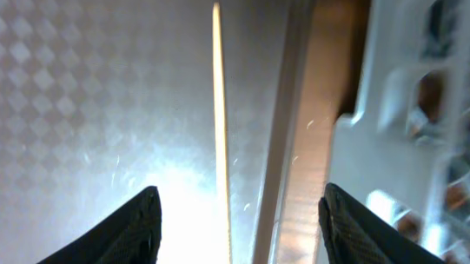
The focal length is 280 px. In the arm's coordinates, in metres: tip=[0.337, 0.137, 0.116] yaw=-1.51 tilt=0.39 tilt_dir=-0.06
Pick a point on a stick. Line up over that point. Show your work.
Stick: at (222, 171)
Going straight down, the gripper lands at: (229, 145)
Offset right in the picture ≈ -0.004 m
Offset up in the picture ≈ -0.020 m
Picture right, in the arm's axes = (cos(yaw), sin(yaw)) = (cos(-1.51), sin(-1.51)) = (0.061, -0.998)
Picture up, in the arm's axes = (-sin(yaw), cos(yaw)) = (0.998, 0.061)
Move = offset right * picture right + offset up * picture up = -0.004 * (0.061, -0.998) + (-0.020) * (0.998, 0.061) = (-0.020, 0.003) m
New position = tip + move = (0.337, 0.137) + (-0.020, 0.003) = (0.317, 0.140) m
Length of the move = sqrt((-0.020)^2 + 0.003^2) = 0.02022 m
Lined up already (within 0.02 m)? 0.02022 >= 0.02, so no
